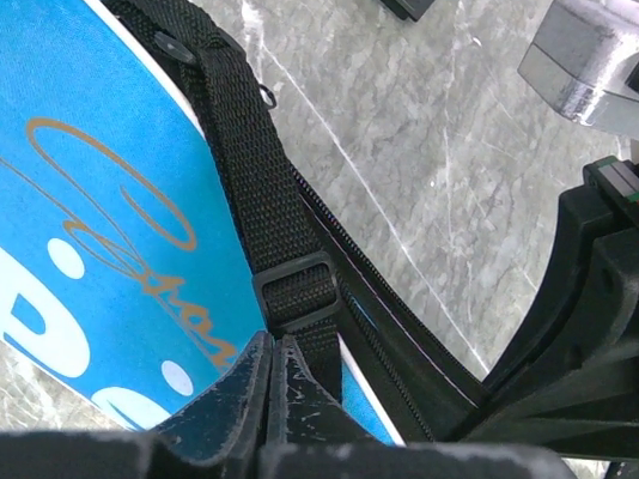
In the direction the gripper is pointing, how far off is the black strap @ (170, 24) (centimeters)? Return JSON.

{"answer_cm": 5.2}

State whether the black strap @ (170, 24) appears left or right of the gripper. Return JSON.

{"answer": "left"}

